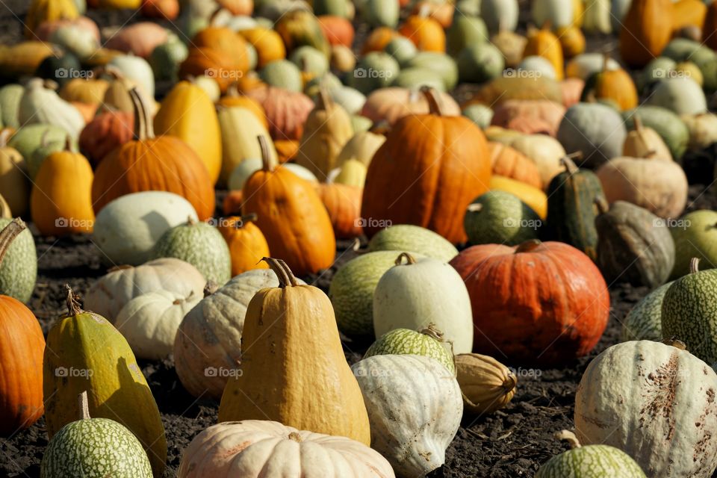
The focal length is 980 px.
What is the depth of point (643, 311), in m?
5.238
